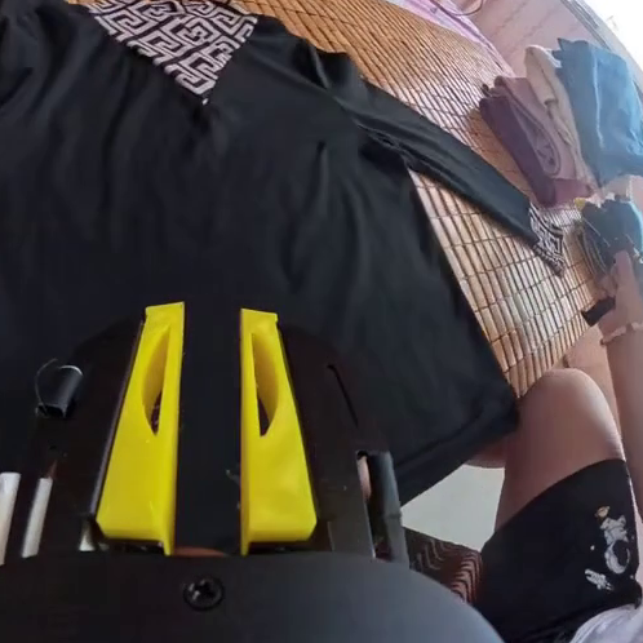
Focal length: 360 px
Input: How far away from the viewer does the spot at pixel (x=17, y=156) sit? Give it in inches.
Output: 8.9 inches
Input: What depth would a depth sensor at the camera report for the spot at pixel (x=470, y=185)? Give it in inches.
Output: 23.5 inches
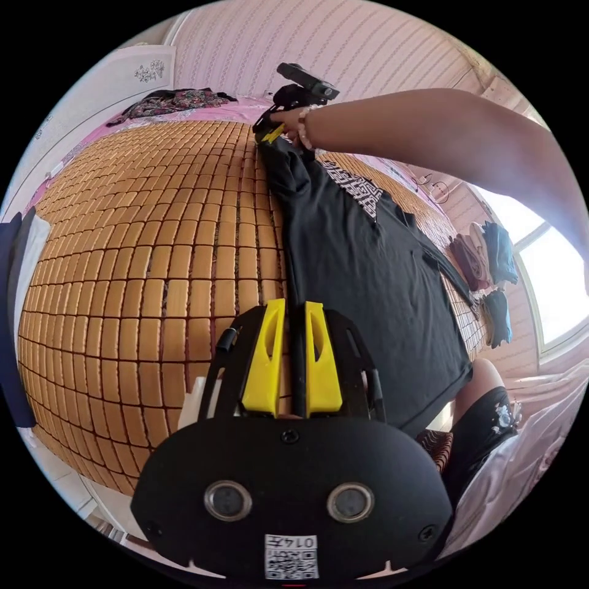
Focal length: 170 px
Input: How far away from the viewer does the spot at pixel (x=170, y=418) sit? Give it in inches.
Output: 4.9 inches
Input: What depth would a depth sensor at the camera report for the spot at pixel (x=373, y=192)? Give it in inches.
Output: 19.4 inches
